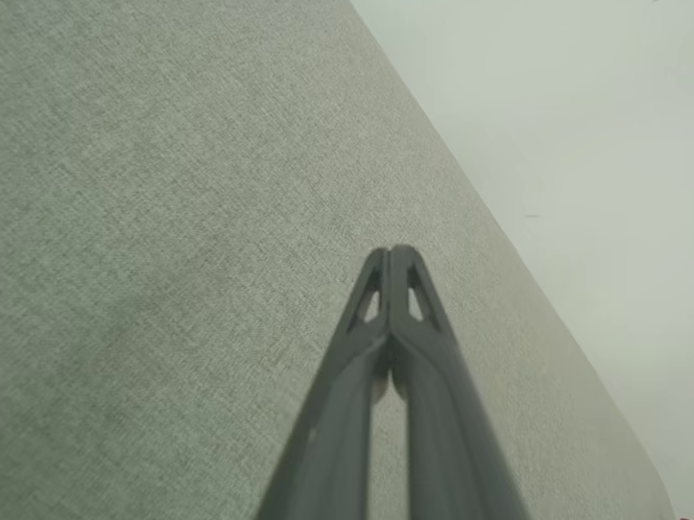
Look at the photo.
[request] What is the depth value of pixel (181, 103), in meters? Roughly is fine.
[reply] 0.21 meters
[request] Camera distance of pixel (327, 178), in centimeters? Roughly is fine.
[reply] 27 centimeters
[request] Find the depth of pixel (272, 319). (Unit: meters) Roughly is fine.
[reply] 0.20 meters
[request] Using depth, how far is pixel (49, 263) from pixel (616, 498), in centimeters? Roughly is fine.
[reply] 54 centimeters
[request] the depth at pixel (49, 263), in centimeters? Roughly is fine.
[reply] 15 centimeters
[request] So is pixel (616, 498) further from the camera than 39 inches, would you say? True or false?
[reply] False
